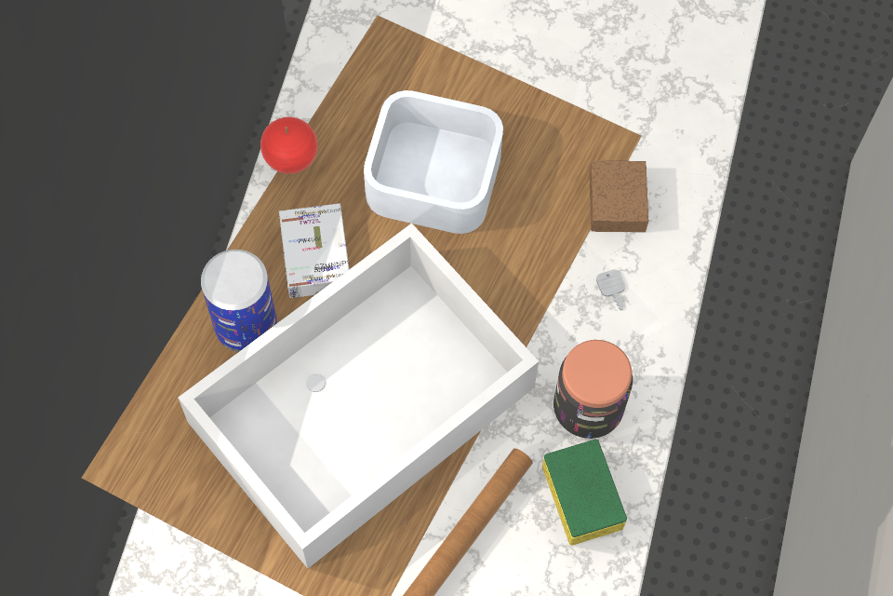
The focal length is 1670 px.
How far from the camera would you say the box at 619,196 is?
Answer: approx. 1.8 meters
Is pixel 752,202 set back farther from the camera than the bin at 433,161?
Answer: yes
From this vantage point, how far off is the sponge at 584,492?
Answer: approx. 1.7 meters
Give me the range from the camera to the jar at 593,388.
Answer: approx. 1.6 meters
